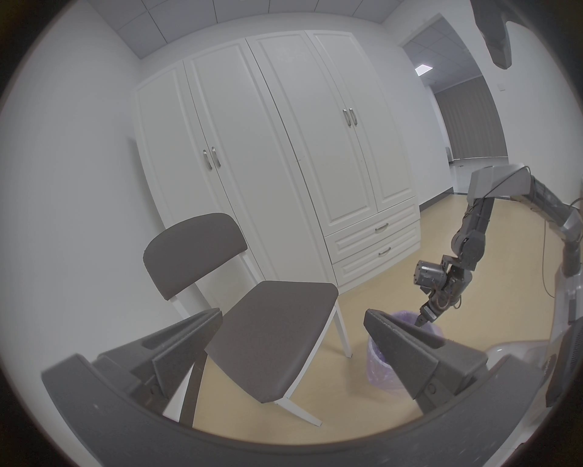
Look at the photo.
the surface at 398,160 or the surface at 229,226 in front: the surface at 229,226
the surface at 213,240 range from camera: 55.6 cm
the surface at 430,223 to the surface at 367,340 depth separation: 69.0 cm
viewer distance to the surface at 405,309: 68.4 cm
Euclidean distance the surface at 398,160 to the surface at 405,309: 91.9 cm
the surface at 318,357 depth estimate: 64.6 cm
distance the surface at 229,226 to the surface at 430,223: 185.7 cm
